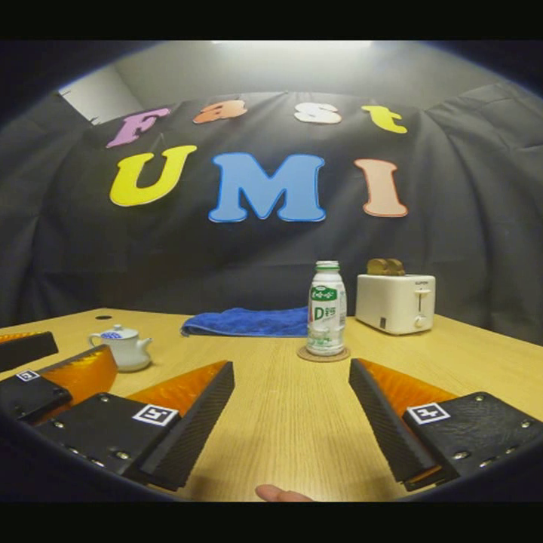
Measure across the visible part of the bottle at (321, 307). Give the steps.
Physical size ≈ 6.3 cm
Opposite edges: (308, 307), (346, 308)
Size in the image = sqrt((346 - 308)^2 + (308 - 307)^2) = 38 px
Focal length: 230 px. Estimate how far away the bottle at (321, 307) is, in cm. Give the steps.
Depth = focal length * physical size / size in the image = 230 * 6.3 / 38 = 38.1 cm
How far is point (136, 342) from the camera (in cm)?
28.8
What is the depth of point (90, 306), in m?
0.64
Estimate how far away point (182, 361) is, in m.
0.34
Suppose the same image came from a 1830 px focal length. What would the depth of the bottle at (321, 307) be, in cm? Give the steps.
Depth = focal length * physical size / size in the image = 1830 * 6.3 / 38 = 303.4 cm
